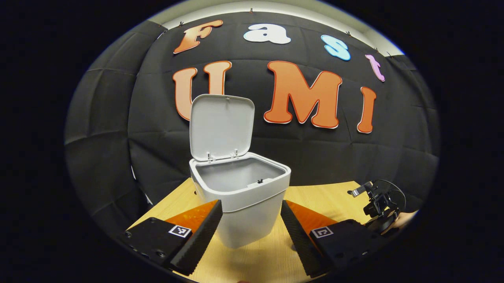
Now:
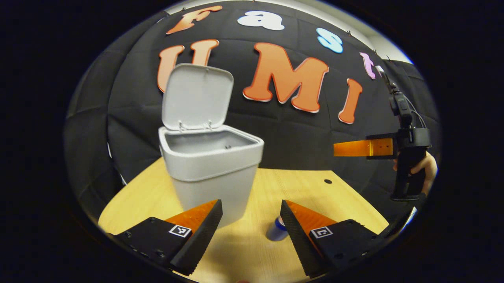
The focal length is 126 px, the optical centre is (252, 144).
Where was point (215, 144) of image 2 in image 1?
[242, 170]
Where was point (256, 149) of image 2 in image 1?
[285, 178]
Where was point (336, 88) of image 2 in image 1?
[352, 99]
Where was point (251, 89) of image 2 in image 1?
[271, 112]
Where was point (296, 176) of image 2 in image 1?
[320, 191]
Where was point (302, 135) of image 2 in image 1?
[325, 151]
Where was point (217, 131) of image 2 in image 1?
[244, 158]
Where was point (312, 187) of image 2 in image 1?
[335, 199]
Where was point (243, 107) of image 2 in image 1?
[265, 130]
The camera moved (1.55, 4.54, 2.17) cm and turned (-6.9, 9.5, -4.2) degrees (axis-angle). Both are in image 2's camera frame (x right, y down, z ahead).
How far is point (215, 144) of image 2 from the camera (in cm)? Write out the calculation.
Same point in image 1: (242, 170)
Lens distortion: small
Corrected for the turn = (242, 170) rotated by (6.9, -9.5, 4.2) degrees = (219, 153)
Disparity in y = 153 - 144 = 9 px, too small to triangulate
Depth by eye: about 42.7 cm
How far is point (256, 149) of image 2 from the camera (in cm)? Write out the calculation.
Same point in image 1: (285, 178)
Lens distortion: too large to triangulate
Depth by eye: about 27.0 cm
